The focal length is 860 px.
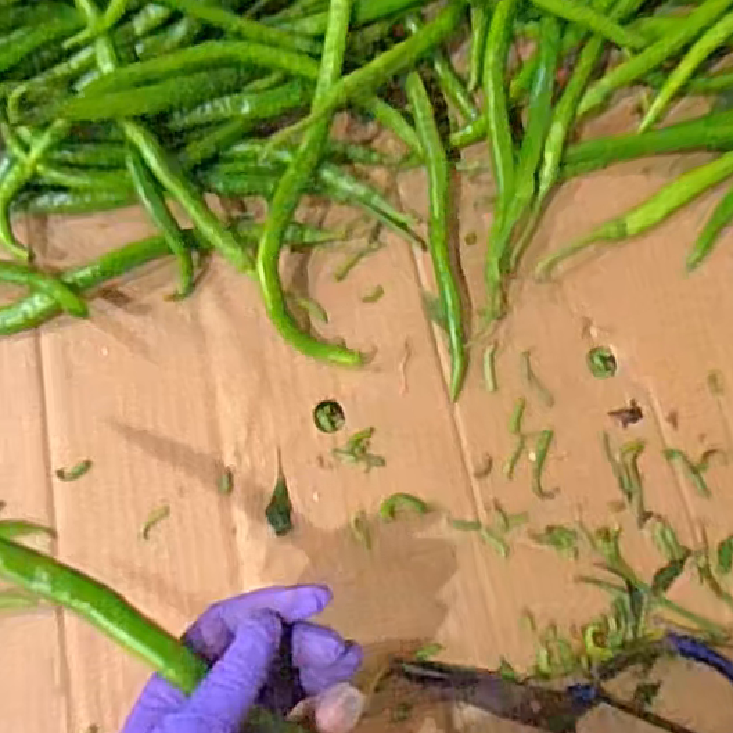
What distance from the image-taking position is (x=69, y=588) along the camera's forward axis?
0.344 metres

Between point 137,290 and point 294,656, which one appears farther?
point 137,290

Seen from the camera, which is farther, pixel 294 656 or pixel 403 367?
pixel 403 367

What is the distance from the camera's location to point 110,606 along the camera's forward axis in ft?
1.137

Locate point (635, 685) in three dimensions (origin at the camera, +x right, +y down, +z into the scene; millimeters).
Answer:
(138, 163, 460)

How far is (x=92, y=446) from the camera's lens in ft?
1.606

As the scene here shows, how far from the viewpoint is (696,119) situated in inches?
21.88

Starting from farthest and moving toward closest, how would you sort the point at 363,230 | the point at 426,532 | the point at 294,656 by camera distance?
the point at 363,230 → the point at 426,532 → the point at 294,656

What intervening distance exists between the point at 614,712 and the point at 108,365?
33.2 centimetres

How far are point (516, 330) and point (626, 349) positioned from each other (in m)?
0.067

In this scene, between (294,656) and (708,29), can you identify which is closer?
(294,656)

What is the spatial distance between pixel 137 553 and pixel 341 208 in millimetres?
234

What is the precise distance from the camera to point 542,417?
0.500 metres

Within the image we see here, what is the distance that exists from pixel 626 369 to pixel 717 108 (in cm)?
19.1

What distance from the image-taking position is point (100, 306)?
1.671 feet

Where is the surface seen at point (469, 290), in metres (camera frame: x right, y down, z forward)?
(0.062, -0.046, 0.519)

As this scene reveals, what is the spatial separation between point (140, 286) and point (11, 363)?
0.284 ft

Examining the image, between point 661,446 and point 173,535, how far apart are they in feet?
0.913

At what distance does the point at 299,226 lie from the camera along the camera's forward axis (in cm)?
51.5

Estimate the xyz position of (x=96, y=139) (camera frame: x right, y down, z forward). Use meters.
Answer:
(-0.160, -0.135, 0.498)

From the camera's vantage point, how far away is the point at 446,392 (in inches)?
19.73

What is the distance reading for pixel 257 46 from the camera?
494mm

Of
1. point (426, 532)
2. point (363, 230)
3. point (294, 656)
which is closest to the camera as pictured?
point (294, 656)
